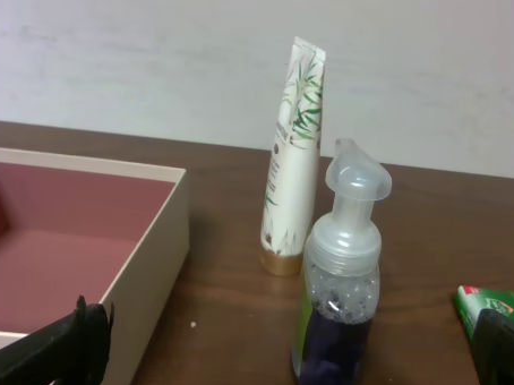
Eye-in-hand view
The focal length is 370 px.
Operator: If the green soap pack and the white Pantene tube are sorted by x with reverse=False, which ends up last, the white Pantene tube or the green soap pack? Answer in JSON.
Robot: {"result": "the green soap pack"}
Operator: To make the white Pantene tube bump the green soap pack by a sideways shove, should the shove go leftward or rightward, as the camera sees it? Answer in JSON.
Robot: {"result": "rightward"}
